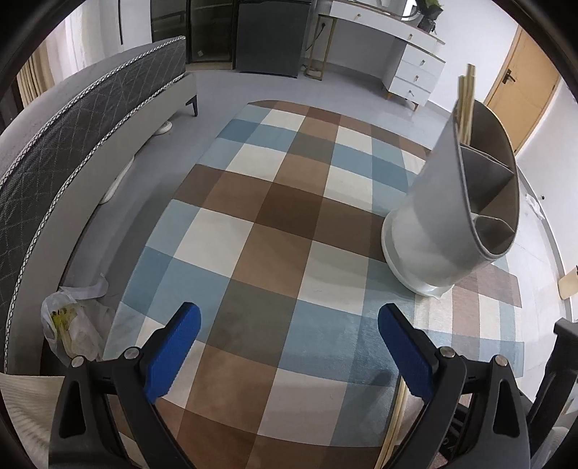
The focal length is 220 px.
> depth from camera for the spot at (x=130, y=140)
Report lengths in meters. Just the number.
0.535
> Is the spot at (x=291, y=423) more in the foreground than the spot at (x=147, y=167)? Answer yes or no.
Yes.
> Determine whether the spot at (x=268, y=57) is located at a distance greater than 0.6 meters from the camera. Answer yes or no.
Yes.
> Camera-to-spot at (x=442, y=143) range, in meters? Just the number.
0.124
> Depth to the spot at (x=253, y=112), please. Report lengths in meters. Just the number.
0.345
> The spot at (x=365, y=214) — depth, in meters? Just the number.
0.257
